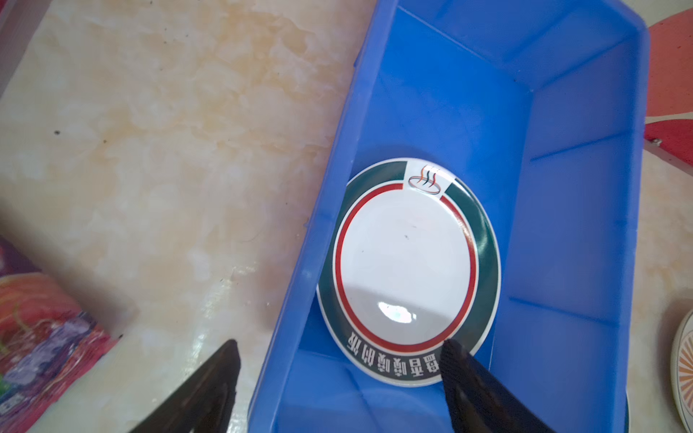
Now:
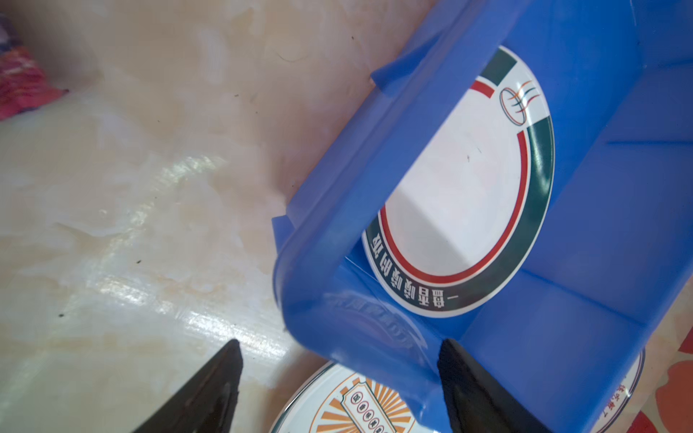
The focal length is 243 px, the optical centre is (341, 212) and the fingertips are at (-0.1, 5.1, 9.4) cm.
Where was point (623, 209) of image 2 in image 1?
[562, 218]
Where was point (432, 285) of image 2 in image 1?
[422, 353]
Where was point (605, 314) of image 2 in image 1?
[585, 322]
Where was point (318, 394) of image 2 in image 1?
out of view
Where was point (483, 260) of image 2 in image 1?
[462, 310]
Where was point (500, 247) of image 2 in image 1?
[472, 293]
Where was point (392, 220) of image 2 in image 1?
[362, 315]
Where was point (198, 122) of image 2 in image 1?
[201, 309]
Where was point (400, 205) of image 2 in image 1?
[363, 300]
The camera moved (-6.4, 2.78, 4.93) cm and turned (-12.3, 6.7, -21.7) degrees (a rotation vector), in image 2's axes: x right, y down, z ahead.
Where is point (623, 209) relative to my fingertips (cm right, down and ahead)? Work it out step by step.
Match in image 1: (562, 218)
Lens distortion: small
With the camera's turn undone = (562, 218) rotated by (12.3, -6.7, 21.7) degrees = (506, 237)
Shift in x = 506 - 623 = -117 px
Pixels from centre = 506 - 341 = 165 px
Depth = (focal length * move right - pixels from centre * move ahead) / shift = (243 * (-6.4) - 165 * 4.93) / (-117) = (-1555.2 - 813.45) / (-117) = -2368.65 / (-117) = 20.2 cm
Right of the camera = (x - centre x) * depth / focal length = (623 - 341) * 20.2 / 243 = 23.4 cm
Down from the camera = (y - centre y) * depth / focal length = (209 - 212) * 20.2 / 243 = -0.2 cm
Offset = (right, down, depth) - fingertips = (23.4, -0.2, 20.2) - (-0.1, 5.1, 9.4) = (23.5, -5.3, 10.8) cm
Would closing now pinch that exact spot? no
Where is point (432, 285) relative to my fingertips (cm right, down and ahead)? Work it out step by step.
Match in image 1: (422, 353)
Lens distortion: small
With the camera's turn undone = (422, 353) rotated by (12.3, -6.7, 21.7) degrees = (344, 301)
Shift in x = 344 - 432 = -88 px
Pixels from centre = 344 - 341 = 3 px
Depth = (focal length * move right - pixels from centre * move ahead) / shift = (243 * (-6.4) - 3 * 4.93) / (-88) = (-1555.2 - 14.79) / (-88) = -1569.99 / (-88) = 17.8 cm
Right of the camera ~ 6.7 cm
Down from the camera ~ 5.1 cm
Offset = (right, down, depth) - fingertips = (6.7, 5.1, 17.8) - (-0.1, 5.1, 9.4) = (6.8, 0.0, 8.4) cm
Would closing now pinch that exact spot? no
